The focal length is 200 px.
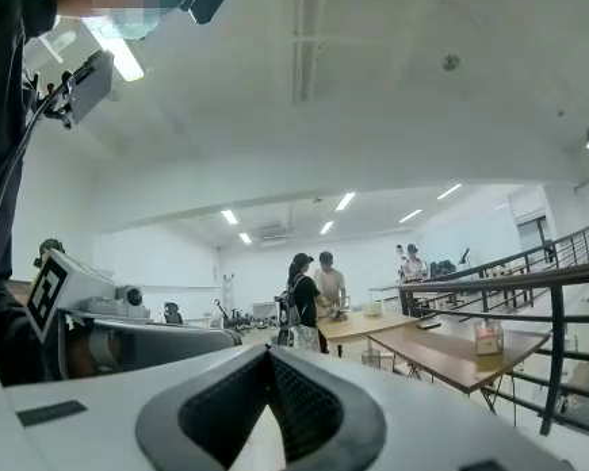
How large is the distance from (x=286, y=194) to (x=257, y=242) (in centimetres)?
386.6

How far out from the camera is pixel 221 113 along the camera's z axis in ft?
7.786

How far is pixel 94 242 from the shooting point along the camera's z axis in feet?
6.242

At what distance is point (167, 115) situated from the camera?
1.985 m

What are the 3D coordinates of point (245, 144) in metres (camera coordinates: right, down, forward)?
(-0.570, -1.111, 2.318)

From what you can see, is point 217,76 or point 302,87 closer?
point 217,76

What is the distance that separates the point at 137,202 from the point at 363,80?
3387 millimetres

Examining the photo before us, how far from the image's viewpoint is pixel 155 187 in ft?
7.098

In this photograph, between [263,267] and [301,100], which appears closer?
[301,100]

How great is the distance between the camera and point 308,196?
2348mm

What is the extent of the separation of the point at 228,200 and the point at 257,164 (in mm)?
548

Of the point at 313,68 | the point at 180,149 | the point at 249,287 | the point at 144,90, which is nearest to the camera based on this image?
the point at 144,90

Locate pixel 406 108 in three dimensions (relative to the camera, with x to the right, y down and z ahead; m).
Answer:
(1.618, -1.798, 2.519)

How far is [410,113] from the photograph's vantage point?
2.509m

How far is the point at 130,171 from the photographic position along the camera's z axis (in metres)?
2.196

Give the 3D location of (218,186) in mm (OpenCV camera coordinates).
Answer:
(-851, -570, 2192)

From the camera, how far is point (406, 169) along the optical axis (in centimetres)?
236.5

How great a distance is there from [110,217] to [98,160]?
921mm

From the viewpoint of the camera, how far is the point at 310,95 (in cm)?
236.4

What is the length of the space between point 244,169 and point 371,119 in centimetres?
177.7

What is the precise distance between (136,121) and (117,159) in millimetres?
699

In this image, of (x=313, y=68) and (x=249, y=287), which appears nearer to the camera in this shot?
(x=313, y=68)

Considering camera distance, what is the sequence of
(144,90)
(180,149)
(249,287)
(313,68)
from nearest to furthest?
(144,90) → (313,68) → (180,149) → (249,287)
